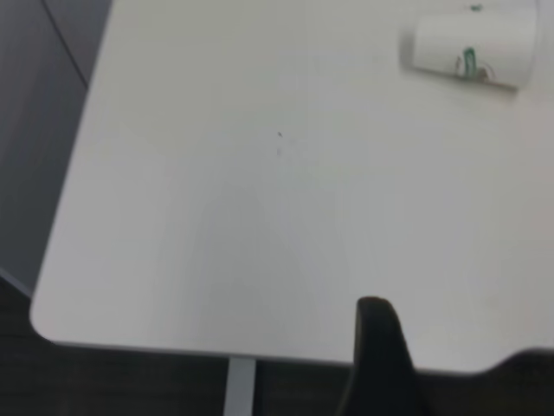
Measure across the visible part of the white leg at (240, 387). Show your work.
Real span ≈ 6.2 cm
Edge pixels: (227, 386), (253, 389)
Span in pixels = sqrt((253 - 227)^2 + (389 - 386)^2) = 26 px
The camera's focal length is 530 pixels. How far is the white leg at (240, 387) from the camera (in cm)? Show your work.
Distance from the camera = focal length * real span / span in pixels = 530 * 6.2 / 26 = 126.4 cm
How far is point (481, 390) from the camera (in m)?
1.205
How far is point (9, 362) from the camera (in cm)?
130.3
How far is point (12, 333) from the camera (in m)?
1.337
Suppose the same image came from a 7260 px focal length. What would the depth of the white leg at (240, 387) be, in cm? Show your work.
Distance from the camera = focal length * real span / span in pixels = 7260 * 6.2 / 26 = 1731.2 cm
